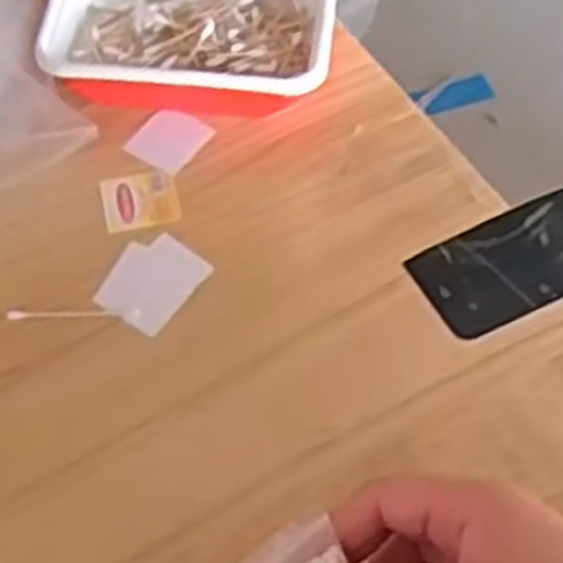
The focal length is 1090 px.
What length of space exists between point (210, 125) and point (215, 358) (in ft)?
0.512

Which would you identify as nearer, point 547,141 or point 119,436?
point 119,436

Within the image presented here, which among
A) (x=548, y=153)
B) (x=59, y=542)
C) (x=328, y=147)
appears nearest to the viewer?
(x=59, y=542)

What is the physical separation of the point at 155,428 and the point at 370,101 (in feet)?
0.797

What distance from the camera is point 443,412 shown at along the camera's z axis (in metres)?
0.546

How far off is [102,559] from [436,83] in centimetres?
93.5

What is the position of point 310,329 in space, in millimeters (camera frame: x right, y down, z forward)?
(15, 25, 574)

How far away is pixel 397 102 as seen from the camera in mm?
660

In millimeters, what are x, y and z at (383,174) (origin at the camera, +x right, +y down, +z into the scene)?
(57, -60, 628)

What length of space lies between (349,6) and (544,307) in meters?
0.854

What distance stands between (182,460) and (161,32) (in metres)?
0.267

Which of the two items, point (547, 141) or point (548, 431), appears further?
point (547, 141)

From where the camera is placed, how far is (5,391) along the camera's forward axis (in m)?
0.554

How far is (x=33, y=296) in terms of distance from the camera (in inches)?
22.99

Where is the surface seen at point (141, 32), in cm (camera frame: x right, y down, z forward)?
(-8.4, -14.8, 65.8)

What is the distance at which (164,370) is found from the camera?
56.3cm

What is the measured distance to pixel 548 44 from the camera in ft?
4.392

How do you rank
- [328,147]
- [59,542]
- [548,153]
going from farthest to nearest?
[548,153], [328,147], [59,542]

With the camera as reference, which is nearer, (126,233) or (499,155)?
(126,233)

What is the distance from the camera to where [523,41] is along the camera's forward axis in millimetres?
1342

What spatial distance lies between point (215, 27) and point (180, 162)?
0.265 feet

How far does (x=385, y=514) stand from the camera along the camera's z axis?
0.414 metres

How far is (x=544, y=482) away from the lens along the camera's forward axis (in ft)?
1.719
